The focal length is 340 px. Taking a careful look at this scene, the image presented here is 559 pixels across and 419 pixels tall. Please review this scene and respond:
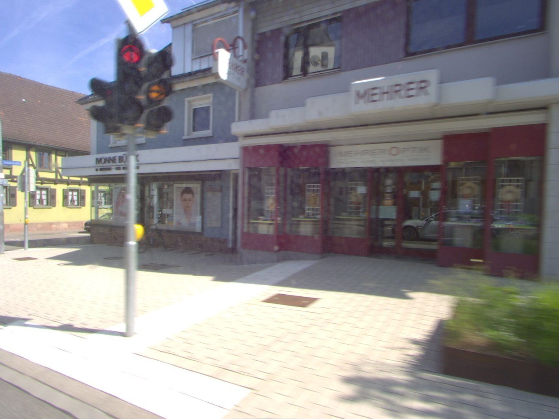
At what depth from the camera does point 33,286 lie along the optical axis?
21.5 ft

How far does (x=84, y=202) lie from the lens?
29.9 meters

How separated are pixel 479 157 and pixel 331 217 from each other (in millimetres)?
3472

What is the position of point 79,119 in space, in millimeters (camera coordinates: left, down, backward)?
(2419, -1045, -4059)

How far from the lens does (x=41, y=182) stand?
26.4 m

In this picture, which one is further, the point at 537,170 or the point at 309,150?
the point at 309,150

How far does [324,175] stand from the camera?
14.1 meters

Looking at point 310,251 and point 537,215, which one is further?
point 310,251

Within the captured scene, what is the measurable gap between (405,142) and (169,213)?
9.82m

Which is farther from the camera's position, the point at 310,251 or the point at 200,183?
the point at 200,183

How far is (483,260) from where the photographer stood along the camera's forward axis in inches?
250

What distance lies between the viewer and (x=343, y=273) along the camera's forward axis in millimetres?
6719

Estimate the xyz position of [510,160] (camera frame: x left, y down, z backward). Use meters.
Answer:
(-3.92, -0.80, -6.03)

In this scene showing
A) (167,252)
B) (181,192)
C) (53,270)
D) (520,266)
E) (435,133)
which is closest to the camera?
(520,266)

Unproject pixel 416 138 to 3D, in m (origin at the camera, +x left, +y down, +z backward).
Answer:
(-2.85, -1.42, -7.29)

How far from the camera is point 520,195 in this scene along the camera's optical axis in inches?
234

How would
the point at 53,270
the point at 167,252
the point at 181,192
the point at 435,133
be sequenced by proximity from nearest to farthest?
the point at 435,133, the point at 53,270, the point at 167,252, the point at 181,192

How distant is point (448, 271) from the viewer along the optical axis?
22.3 ft

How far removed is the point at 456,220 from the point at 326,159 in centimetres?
327

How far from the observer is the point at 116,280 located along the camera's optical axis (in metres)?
7.21

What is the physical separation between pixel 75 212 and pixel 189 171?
76.0 ft

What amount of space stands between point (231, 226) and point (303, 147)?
2.84m

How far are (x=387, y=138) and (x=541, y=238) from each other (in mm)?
3316
